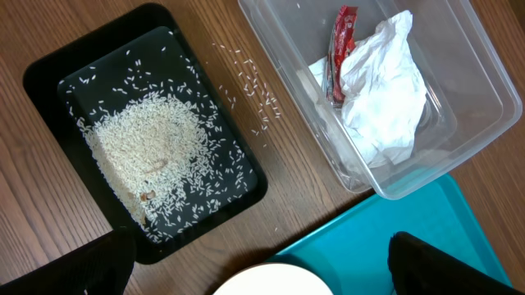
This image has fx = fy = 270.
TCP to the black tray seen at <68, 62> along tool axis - 10.3in
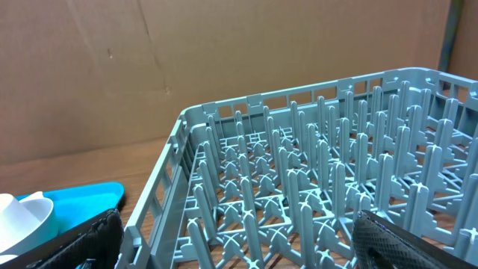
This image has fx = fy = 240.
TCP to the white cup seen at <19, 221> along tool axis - 7.0in
